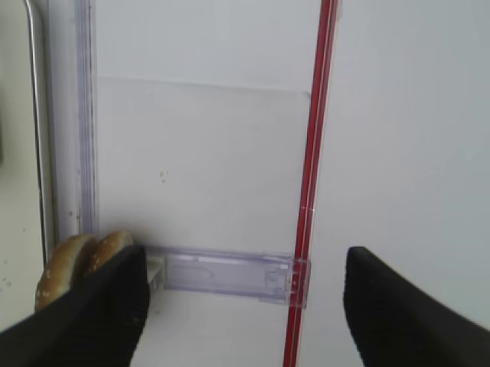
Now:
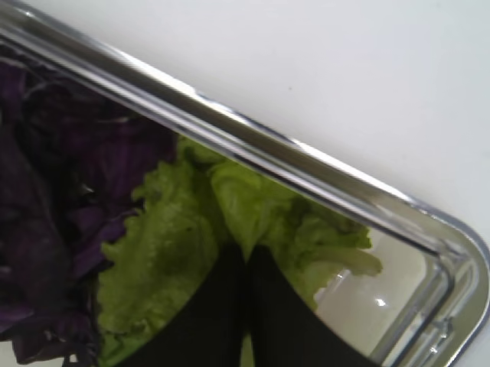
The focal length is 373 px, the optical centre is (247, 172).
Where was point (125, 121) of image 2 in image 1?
out of view
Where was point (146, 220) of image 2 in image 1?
out of view
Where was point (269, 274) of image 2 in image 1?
on the gripper
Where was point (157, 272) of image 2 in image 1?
out of view
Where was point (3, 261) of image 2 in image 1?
out of view
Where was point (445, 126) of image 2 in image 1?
out of view
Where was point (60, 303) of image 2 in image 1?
out of view
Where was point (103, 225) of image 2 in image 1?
out of view
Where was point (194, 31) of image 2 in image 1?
out of view
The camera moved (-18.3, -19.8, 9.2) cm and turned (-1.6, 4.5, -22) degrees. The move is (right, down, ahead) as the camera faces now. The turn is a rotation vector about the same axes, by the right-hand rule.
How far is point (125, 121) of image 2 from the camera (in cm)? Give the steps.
Same point in image 1: out of view, so can't triangulate
Depth ~ 11.9 cm
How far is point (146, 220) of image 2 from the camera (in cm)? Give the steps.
Same point in image 1: out of view, so can't triangulate
Depth ~ 11.7 cm
